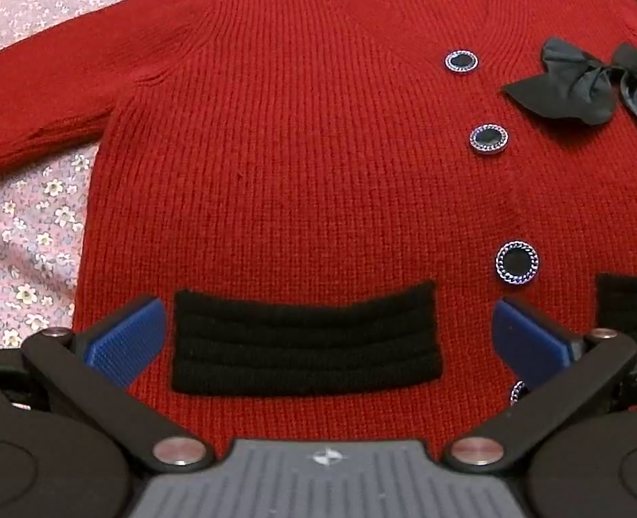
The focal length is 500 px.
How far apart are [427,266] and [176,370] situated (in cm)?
12.4

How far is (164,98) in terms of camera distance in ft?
0.89

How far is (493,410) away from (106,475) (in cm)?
19.8

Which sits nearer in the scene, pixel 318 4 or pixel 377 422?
pixel 377 422

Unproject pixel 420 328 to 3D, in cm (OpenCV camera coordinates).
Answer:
(4.6, 3.2, 22.7)

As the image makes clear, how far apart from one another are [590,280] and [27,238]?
28.7 cm

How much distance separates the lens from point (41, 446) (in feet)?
0.20

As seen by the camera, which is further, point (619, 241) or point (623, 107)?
point (623, 107)

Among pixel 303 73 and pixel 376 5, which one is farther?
pixel 376 5

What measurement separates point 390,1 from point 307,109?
14.0cm

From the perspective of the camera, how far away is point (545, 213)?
23.9 cm

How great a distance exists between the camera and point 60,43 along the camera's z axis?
0.30 m

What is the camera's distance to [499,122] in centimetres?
26.7

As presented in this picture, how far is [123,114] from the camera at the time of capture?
0.810 ft

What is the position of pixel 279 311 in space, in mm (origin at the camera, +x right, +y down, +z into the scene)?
(-17, 23, 222)

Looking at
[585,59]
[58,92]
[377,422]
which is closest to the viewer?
[377,422]

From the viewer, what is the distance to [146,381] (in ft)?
0.69

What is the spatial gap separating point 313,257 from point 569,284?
128 millimetres

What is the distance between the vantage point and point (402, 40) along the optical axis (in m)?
0.31

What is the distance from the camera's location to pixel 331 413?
0.22m

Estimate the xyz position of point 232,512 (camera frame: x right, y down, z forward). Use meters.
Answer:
(-0.010, 0.030, 0.054)

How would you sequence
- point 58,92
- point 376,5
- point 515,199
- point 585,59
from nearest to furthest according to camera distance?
point 515,199, point 58,92, point 585,59, point 376,5

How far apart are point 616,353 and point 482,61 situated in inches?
10.48
